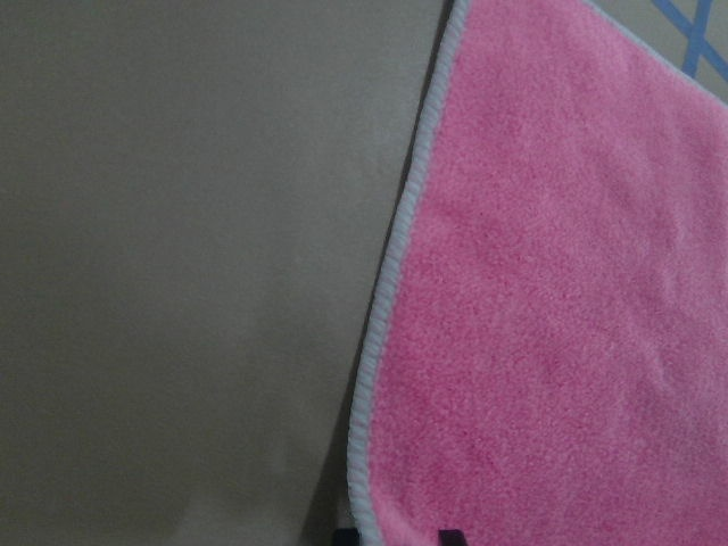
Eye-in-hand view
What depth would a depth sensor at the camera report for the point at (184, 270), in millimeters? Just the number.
152

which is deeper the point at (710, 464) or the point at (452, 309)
point at (710, 464)

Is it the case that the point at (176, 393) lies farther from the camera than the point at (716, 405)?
Nope.

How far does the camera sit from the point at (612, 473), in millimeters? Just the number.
216

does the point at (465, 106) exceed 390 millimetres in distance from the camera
Nope.

